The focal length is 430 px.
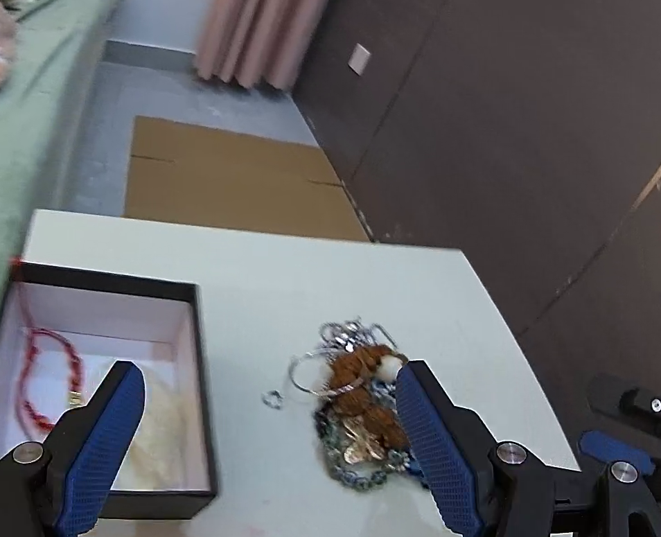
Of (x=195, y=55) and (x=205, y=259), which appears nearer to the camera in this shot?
(x=205, y=259)

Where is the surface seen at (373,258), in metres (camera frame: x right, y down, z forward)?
(0.042, -0.010, 0.407)

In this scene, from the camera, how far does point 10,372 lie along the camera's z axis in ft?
0.551

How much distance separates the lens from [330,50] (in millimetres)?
1463

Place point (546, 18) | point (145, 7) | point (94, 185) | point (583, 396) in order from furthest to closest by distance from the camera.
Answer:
point (145, 7) > point (94, 185) > point (546, 18) > point (583, 396)

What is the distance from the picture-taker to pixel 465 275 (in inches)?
17.79

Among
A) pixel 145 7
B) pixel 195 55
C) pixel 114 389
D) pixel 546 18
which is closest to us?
pixel 114 389

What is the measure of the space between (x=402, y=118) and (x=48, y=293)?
42.77 inches

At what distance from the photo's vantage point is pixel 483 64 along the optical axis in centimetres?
86.7

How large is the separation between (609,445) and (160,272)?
1.082ft

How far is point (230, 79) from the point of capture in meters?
1.510

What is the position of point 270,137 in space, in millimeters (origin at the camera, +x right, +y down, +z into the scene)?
(-202, -456, 1428)

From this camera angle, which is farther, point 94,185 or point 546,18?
point 94,185

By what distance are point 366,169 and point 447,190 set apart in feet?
1.153

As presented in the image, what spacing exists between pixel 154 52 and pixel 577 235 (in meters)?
1.578

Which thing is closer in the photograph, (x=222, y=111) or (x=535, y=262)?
(x=535, y=262)

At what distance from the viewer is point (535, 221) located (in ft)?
2.507

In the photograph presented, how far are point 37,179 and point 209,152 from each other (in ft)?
3.072

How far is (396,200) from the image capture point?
114.0 cm

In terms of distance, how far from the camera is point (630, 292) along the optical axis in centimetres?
58.2

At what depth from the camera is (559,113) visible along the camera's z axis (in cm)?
70.5

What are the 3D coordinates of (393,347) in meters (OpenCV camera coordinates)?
(0.052, 0.063, 0.337)

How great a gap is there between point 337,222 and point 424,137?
351mm
